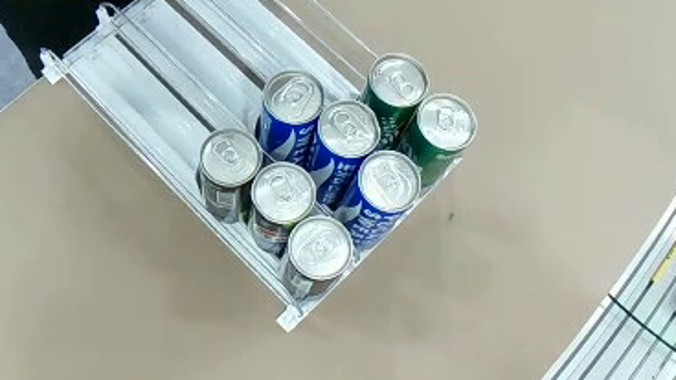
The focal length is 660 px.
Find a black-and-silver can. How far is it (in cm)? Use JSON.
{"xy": [285, 188], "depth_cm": 53.0}
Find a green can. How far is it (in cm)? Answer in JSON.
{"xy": [443, 127], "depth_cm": 53.3}
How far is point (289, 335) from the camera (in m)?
0.621
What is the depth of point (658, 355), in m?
0.757
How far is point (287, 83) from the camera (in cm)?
54.0
